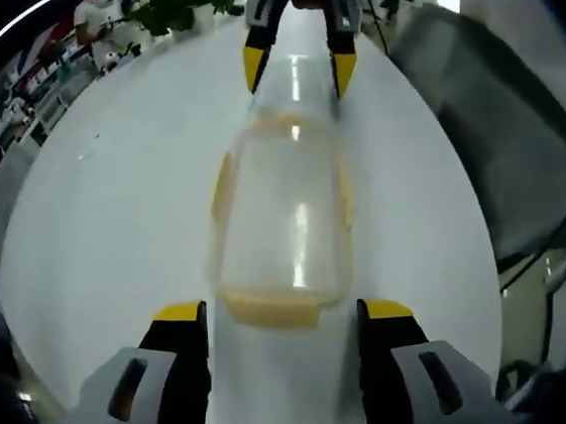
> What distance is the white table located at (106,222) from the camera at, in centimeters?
~19.4 centimeters.
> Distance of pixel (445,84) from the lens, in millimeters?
~250 millimeters.
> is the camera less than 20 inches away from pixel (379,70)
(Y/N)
Y.
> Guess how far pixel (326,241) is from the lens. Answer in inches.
~6.6 inches.
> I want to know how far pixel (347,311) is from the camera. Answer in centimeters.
~14.3 centimeters.
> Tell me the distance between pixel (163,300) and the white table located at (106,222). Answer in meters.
~0.133 meters.
